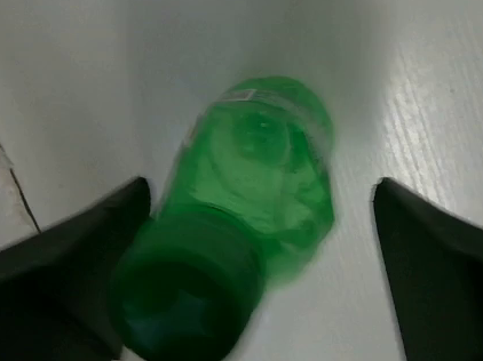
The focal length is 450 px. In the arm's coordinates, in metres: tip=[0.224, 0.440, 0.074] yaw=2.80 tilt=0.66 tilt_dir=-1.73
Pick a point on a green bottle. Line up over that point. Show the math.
Green bottle: pixel (245, 217)
Going straight down, the gripper lands at: (262, 186)
Gap right in the image ≈ 0.002 m
Gap up in the image ≈ 0.007 m (measured parallel to the ground, though from here the point appears below the landing spot)
Image right, in the arm's axes = (cos(yaw), sin(yaw)) = (cos(2.80), sin(2.80)) = (-0.942, 0.335)
Image up, in the arm's axes = (-sin(yaw), cos(yaw)) = (-0.335, -0.942)
Move = gap right × image right + gap up × image up = 0.002 × (-0.942, 0.335) + 0.007 × (-0.335, -0.942) = (-0.004, -0.006) m
New position = tip + move = (0.224, 0.440) + (-0.004, -0.006) = (0.220, 0.434) m
Length of the move = √((-0.004)² + (-0.006)²) = 0.007 m
Lined up before moving (within 0.02 m)? 0.007 < 0.02, so yes
